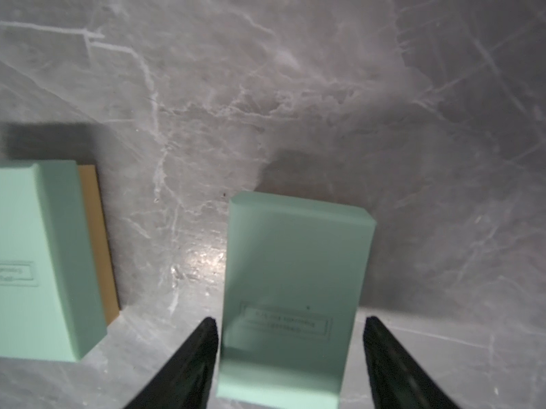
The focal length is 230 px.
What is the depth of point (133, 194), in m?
0.11
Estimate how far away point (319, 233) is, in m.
0.08
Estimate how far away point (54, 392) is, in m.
0.14
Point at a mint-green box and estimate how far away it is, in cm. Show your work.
Location: (19, 260)
Edges: (19, 161), (29, 358)
Apparent size = sqrt((29 - 19)**2 + (358 - 161)**2) = 197 px
Physical size ~ 7.9 cm
Depth = focal length * physical size / apparent size = 230 * 7.9 / 197 = 9.2 cm
